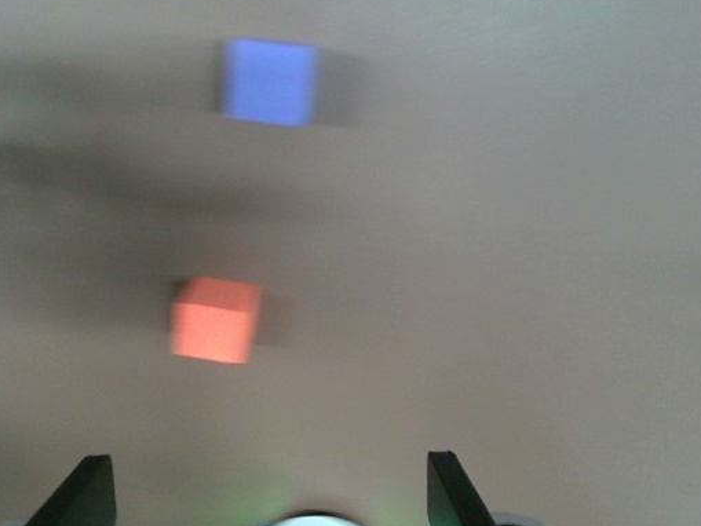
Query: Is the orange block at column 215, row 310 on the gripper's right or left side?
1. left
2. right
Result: 1.
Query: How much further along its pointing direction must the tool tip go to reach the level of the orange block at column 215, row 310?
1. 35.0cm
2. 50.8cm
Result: 1.
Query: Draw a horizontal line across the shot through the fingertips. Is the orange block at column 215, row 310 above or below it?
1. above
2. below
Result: 1.
